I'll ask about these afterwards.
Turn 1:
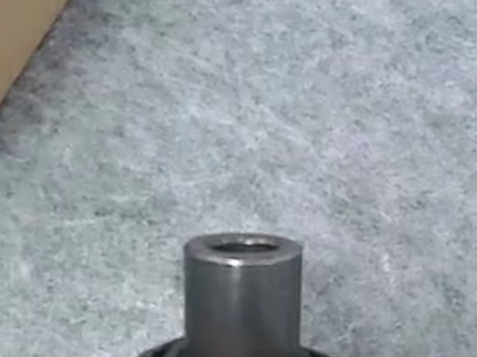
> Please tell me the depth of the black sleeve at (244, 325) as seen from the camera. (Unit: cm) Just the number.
11.1
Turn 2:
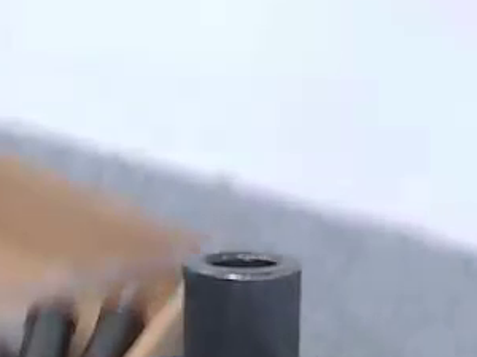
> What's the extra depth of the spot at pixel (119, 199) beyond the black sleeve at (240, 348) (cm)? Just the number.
29.3
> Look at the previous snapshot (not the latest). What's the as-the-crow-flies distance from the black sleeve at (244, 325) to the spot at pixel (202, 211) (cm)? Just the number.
8.8
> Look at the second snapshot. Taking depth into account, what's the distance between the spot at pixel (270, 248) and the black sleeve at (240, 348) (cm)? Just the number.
28.4
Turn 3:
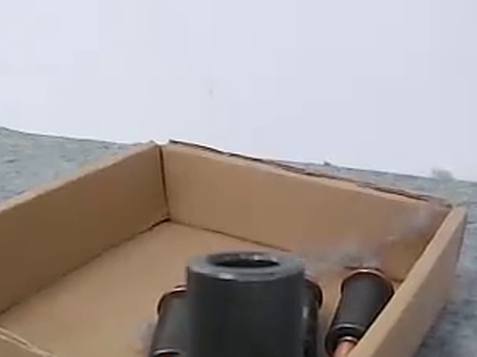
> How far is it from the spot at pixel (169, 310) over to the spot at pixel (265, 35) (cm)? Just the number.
21.6
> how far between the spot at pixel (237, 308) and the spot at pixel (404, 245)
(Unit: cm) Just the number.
19.6
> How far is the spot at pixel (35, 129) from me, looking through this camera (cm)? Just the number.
48.9
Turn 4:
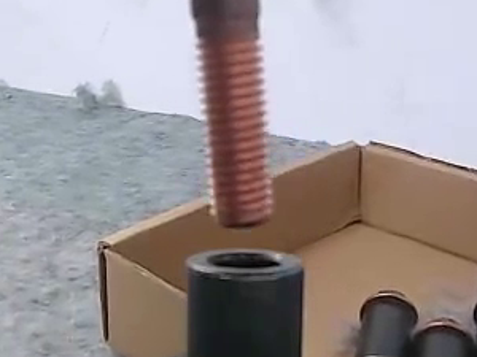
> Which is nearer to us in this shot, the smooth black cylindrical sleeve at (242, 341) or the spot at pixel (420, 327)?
smooth black cylindrical sleeve at (242, 341)
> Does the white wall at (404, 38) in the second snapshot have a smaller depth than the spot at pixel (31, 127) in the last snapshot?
Yep
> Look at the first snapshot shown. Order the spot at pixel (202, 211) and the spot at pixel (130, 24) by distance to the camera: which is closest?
spot at pixel (202, 211)
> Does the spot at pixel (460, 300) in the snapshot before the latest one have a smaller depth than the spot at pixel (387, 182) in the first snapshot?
Nope
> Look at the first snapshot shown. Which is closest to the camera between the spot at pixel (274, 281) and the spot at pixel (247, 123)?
spot at pixel (274, 281)
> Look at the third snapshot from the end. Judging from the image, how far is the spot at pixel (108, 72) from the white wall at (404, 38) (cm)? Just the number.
17.2
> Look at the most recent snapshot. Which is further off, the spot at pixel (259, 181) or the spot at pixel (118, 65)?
spot at pixel (118, 65)
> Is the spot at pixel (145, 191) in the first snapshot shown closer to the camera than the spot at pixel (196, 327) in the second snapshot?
Nope
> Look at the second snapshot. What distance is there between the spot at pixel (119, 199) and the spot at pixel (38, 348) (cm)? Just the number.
14.6
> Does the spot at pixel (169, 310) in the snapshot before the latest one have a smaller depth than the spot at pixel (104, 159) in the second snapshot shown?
Yep
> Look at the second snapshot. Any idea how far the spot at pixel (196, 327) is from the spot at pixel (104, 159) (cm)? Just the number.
33.5
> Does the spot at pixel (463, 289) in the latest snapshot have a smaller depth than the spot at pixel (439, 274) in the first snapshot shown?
Nope
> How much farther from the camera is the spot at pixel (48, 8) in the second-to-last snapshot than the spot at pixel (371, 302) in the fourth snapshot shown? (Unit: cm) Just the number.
20.8
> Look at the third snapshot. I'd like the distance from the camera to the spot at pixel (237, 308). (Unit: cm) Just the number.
10.6
